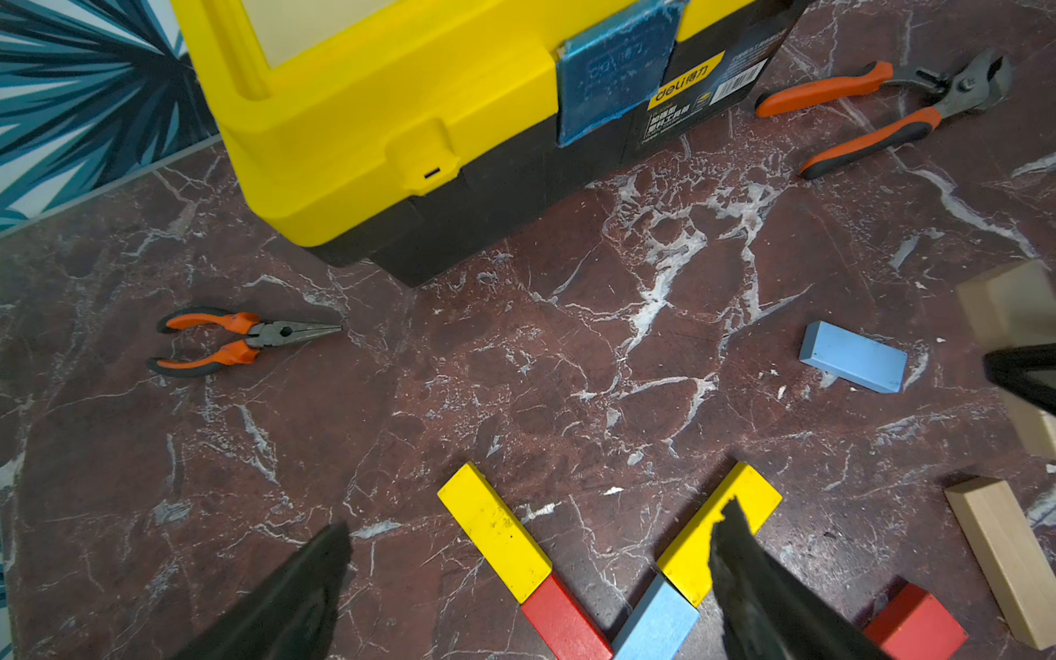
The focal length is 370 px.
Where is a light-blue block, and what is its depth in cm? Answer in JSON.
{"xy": [837, 351], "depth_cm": 26.4}
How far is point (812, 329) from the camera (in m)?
0.276
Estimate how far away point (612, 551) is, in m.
0.264
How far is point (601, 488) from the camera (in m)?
0.273
